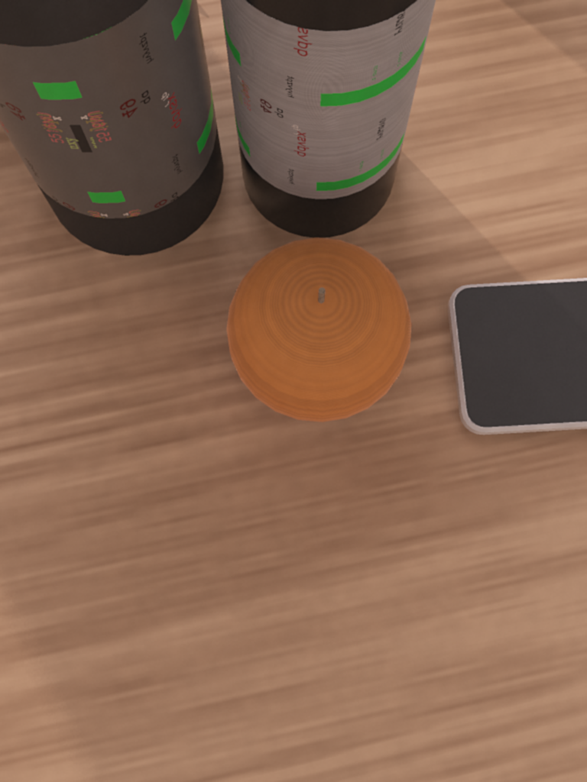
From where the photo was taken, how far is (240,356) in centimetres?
33.8

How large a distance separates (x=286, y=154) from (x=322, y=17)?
8.5 cm

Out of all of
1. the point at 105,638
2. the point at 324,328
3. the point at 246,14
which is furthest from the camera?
the point at 105,638

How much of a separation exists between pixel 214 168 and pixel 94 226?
0.06 m

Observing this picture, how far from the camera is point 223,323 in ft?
1.30

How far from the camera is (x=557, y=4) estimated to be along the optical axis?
0.44m

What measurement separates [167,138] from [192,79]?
0.02 m

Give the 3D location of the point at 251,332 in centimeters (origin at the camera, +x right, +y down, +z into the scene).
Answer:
(-1.7, -2.3, 33.0)

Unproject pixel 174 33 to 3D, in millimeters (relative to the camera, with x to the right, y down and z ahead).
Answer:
(-40, -121, 283)

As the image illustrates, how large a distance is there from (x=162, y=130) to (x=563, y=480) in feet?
0.75

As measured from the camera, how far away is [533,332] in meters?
0.39

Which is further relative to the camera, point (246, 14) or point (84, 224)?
point (84, 224)

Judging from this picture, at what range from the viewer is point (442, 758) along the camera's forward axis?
0.35 meters

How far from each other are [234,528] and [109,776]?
0.370ft

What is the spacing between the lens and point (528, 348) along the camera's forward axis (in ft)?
1.26

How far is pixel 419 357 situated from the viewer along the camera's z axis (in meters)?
0.39

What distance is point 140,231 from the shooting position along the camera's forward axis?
0.38 meters

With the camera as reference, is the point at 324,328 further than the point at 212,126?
No

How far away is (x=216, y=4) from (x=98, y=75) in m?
0.20

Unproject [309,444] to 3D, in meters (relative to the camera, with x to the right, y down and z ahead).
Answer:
(0.007, 0.024, 0.381)

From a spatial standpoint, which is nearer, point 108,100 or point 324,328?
point 108,100

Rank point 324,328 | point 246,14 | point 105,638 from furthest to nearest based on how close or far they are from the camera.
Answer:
point 105,638
point 324,328
point 246,14

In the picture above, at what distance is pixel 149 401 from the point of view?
38.6cm
